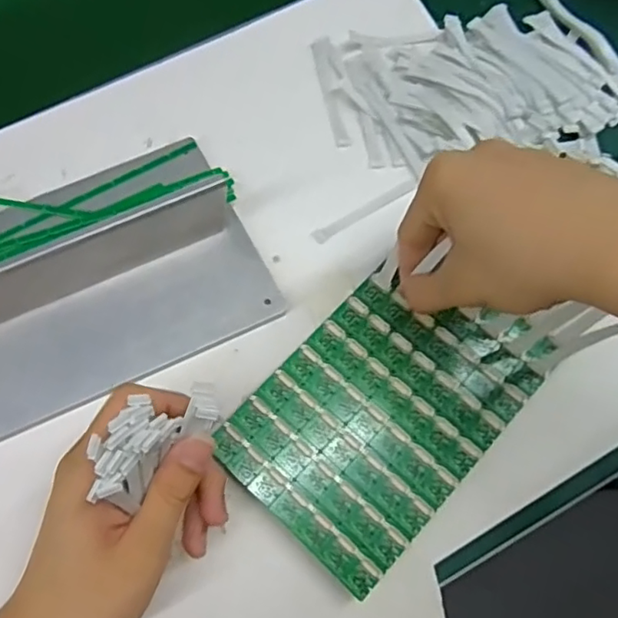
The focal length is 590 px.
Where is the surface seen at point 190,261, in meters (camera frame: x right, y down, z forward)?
(-0.075, -0.030, 0.361)

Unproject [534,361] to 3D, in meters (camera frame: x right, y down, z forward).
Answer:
(0.125, 0.031, 0.374)

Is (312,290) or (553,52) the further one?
(553,52)

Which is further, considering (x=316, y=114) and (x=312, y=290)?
(x=316, y=114)

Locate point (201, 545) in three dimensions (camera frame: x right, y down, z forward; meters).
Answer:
(-0.054, 0.117, 0.284)

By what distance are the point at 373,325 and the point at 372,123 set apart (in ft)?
0.520

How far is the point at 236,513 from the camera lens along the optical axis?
320mm

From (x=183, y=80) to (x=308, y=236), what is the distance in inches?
5.66

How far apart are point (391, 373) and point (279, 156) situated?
0.167 meters

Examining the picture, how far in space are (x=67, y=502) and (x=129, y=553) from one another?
1.41 inches

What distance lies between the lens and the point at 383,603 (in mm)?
324

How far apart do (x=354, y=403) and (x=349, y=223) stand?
12.7 centimetres

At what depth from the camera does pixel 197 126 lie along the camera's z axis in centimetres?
40.7

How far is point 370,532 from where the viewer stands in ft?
1.055

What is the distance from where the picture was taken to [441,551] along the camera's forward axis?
0.345 metres

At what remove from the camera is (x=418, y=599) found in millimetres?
329

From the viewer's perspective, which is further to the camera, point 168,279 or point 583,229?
point 168,279

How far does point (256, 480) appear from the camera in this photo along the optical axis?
0.319 metres

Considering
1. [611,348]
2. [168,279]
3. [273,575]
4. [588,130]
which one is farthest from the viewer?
[588,130]

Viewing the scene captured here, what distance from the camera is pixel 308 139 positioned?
0.425m

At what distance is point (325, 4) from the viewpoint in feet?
1.538

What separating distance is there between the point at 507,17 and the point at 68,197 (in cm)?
36.0

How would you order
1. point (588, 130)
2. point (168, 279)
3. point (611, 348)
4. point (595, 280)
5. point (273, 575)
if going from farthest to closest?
point (588, 130) → point (611, 348) → point (168, 279) → point (273, 575) → point (595, 280)
